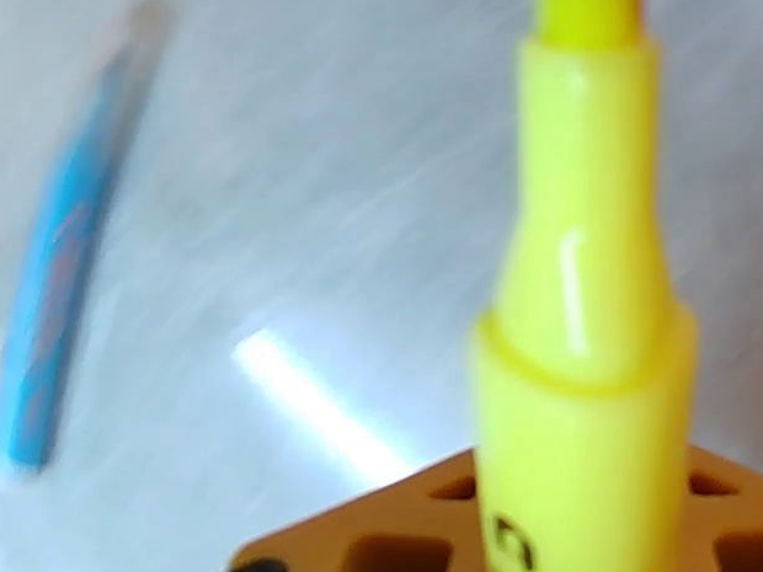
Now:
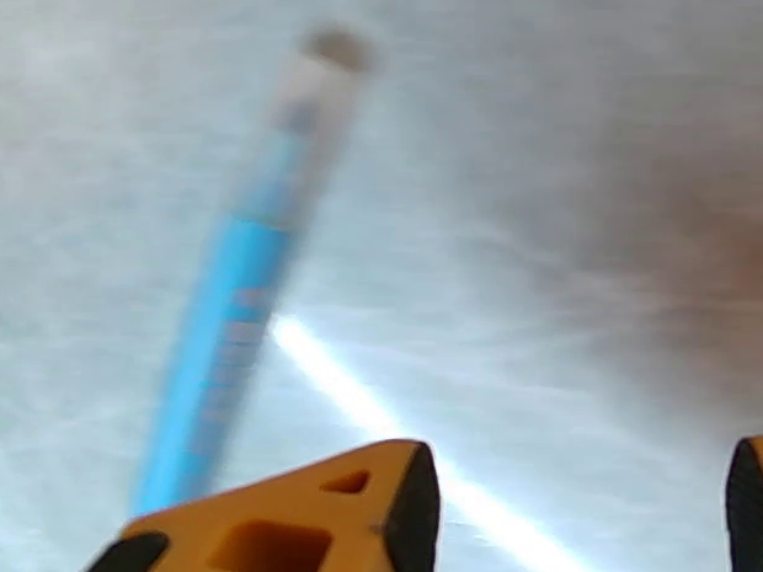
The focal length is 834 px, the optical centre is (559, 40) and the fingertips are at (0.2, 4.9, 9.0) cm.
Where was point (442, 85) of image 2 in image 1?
[236, 38]
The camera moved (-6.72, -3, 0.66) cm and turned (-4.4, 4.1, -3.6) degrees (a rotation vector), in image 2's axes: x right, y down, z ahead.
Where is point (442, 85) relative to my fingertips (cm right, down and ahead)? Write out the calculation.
Same point in image 1: (236, 38)
Lens distortion: too large to triangulate
Depth ≈ 17.1 cm
Right of the camera = (x - centre x) · depth / focal length = (442 - 559) · 17.1 / 834 = -2.4 cm
Down from the camera = (y - centre y) · depth / focal length = (85 - 40) · 17.1 / 834 = 0.9 cm
Offset = (right, down, depth) - fingertips = (-2.4, 0.9, 17.1) - (0.2, 4.9, 9.0) = (-2.6, -4.0, 8.1) cm
Would closing now pinch that exact spot? no
